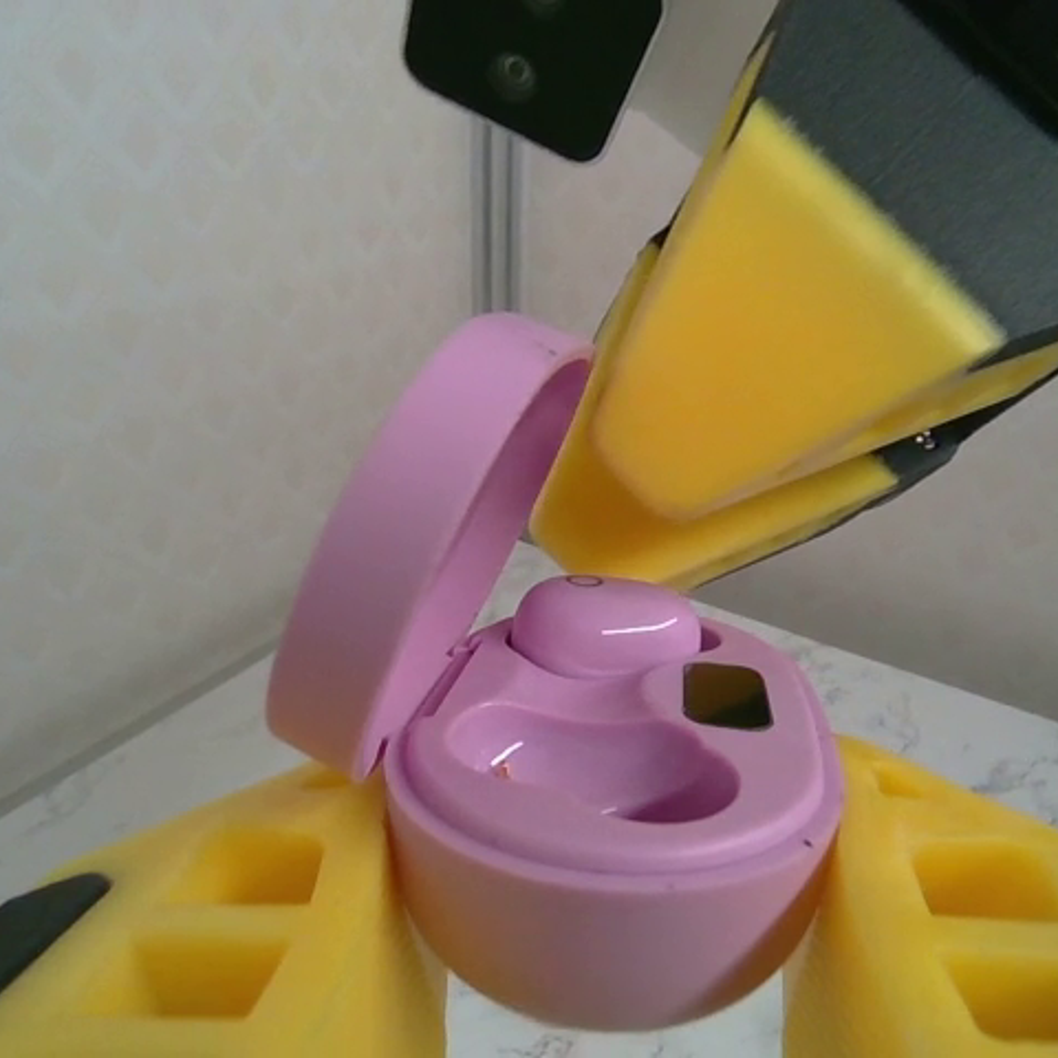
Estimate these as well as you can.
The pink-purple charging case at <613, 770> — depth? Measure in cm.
The camera is 7.8 centimetres from the pink-purple charging case at <613, 770>.
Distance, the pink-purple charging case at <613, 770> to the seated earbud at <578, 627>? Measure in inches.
It comes to 0.7 inches.
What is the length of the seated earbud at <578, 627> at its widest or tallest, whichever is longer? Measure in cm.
That's around 2.1 centimetres.
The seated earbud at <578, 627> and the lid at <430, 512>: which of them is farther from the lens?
My answer is the seated earbud.
